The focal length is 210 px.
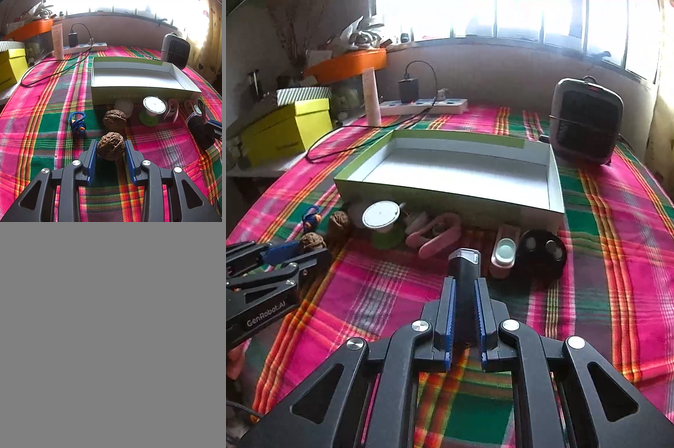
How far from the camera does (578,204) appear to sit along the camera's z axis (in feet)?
0.715

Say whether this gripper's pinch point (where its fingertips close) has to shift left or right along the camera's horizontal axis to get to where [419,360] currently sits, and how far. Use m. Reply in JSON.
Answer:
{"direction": "left", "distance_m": 0.020}

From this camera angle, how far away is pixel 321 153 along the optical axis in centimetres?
36.5

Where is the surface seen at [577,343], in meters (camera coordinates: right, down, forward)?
(0.048, 0.045, 0.060)

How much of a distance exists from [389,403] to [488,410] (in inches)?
3.60

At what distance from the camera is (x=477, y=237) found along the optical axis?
0.191m

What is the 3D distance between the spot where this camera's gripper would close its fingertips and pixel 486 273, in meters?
0.043

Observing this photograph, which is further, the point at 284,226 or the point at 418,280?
the point at 284,226

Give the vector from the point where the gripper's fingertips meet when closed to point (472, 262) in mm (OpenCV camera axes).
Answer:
(5, -17, 3)

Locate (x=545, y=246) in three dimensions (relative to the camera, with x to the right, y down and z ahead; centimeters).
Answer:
(7.5, 1.8, 15.4)

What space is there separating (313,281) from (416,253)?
10.4 centimetres

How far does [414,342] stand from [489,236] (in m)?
0.135

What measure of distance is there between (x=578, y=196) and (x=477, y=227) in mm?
143

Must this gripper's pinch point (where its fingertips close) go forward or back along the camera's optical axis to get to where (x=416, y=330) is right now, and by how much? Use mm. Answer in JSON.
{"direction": "back", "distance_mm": 52}

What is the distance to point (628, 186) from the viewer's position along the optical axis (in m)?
0.249

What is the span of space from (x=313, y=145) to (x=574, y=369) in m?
0.571

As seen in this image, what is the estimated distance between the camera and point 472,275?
12.4 cm

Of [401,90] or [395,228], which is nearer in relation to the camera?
[395,228]

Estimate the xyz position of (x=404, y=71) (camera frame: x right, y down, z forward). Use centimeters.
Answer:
(-16.2, -52.0, 57.5)

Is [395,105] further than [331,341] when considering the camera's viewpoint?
Yes

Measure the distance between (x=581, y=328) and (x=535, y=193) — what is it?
15.9 cm

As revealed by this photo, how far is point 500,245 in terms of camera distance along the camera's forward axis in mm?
158

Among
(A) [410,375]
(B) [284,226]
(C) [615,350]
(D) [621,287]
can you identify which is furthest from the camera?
(B) [284,226]

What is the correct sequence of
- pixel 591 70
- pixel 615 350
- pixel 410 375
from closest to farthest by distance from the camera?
pixel 410 375 < pixel 615 350 < pixel 591 70

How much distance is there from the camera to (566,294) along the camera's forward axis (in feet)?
0.473

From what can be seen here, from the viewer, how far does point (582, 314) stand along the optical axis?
130mm

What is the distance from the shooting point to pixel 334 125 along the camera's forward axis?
0.505 m
